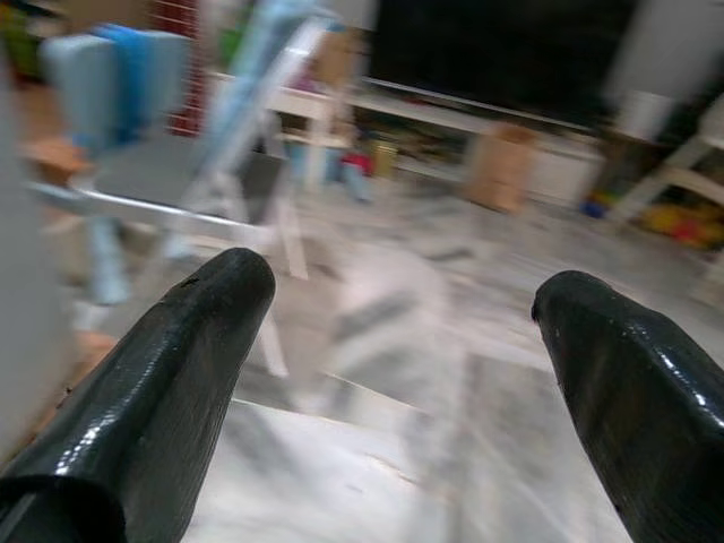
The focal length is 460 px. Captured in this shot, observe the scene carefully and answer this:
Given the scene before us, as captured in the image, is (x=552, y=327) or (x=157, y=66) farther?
(x=157, y=66)

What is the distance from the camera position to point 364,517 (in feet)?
2.82

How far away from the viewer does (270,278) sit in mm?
108

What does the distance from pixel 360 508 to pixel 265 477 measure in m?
0.19

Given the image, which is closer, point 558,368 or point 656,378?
point 656,378

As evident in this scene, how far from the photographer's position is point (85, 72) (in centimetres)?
89.2

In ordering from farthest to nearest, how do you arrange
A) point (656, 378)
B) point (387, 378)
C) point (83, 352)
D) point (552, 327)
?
point (387, 378), point (83, 352), point (552, 327), point (656, 378)

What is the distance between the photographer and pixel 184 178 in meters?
0.97

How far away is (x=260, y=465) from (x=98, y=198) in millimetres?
600

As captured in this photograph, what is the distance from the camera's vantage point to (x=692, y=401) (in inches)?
2.38

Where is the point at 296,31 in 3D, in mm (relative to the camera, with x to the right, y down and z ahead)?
(-114, -416, 816)

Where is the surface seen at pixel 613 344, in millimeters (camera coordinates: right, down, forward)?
(41, 13, 74)

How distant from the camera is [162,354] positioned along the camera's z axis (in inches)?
2.49

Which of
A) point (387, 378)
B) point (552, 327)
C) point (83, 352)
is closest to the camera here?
point (552, 327)

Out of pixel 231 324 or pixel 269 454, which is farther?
pixel 269 454

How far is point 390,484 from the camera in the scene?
920 millimetres

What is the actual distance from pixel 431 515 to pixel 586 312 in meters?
0.94

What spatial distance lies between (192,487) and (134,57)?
1099mm

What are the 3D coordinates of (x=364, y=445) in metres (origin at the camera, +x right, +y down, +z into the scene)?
(0.007, 0.383, 0.984)

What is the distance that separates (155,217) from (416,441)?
714 millimetres

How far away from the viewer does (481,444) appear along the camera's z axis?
3.389 ft

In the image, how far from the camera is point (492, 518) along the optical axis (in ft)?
2.95
